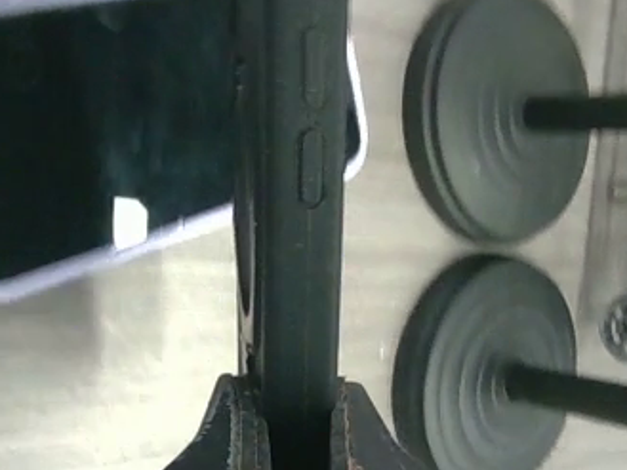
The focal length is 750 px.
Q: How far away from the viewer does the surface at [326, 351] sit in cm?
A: about 11.7 cm
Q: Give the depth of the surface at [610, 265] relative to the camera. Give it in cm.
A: about 40.3 cm
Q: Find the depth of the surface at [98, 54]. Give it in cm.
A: about 21.4 cm
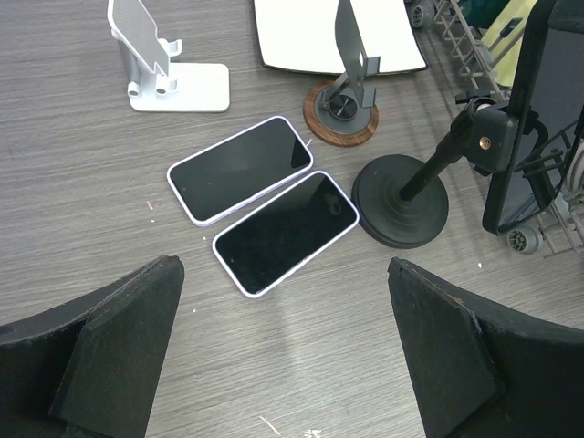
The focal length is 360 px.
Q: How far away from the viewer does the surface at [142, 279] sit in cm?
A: about 11.3 cm
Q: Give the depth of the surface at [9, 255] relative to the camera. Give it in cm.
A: about 33.6 cm
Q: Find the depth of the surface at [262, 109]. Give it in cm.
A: about 42.6 cm
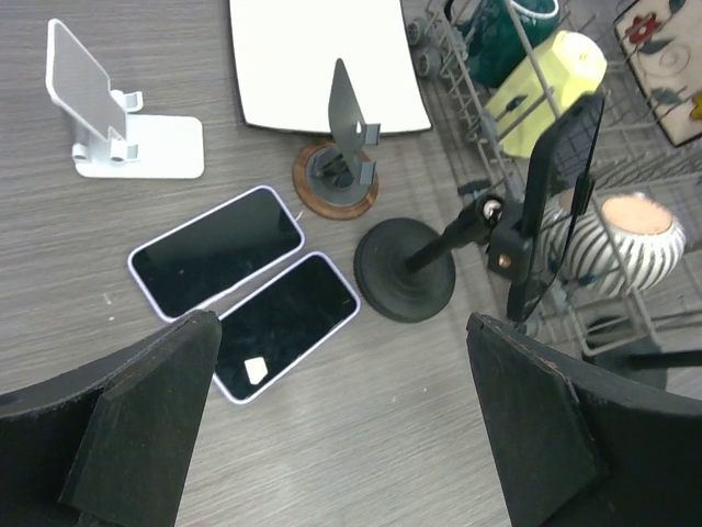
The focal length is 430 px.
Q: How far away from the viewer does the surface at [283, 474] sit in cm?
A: about 37.0 cm
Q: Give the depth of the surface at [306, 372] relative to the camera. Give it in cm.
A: about 39.9 cm
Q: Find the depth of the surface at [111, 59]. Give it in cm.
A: about 42.5 cm
